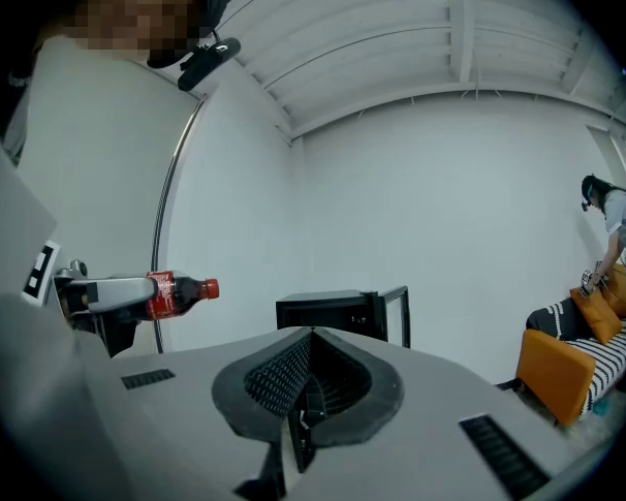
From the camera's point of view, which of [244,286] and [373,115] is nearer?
[244,286]

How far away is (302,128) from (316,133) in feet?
0.60

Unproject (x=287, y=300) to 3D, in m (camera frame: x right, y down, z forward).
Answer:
(-0.100, 0.197, 0.596)

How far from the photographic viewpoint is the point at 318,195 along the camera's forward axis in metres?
1.41

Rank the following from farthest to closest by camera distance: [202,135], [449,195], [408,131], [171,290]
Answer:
[408,131] > [449,195] > [202,135] > [171,290]

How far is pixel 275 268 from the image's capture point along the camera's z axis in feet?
3.68

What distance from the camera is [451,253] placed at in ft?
2.89

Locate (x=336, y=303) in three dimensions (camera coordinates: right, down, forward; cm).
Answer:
(8.6, 19.4, 55.1)

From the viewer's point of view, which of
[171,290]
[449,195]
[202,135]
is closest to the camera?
[171,290]

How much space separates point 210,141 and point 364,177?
1172mm

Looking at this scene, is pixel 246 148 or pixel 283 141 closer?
pixel 246 148

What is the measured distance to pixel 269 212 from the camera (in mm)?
1151

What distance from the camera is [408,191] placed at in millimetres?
1059

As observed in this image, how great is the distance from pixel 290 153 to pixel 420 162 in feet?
4.28

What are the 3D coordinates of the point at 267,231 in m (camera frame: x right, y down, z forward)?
(-0.334, -0.136, 1.105)

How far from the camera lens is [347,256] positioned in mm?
1237

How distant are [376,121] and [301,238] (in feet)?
4.48

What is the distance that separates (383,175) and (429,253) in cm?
71.6

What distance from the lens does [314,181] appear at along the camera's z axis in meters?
1.45

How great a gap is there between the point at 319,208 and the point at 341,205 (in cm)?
20.3

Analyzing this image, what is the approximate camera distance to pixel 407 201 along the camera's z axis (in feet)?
3.48

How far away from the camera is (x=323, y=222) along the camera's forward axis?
1357 millimetres

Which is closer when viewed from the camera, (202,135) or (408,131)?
(202,135)
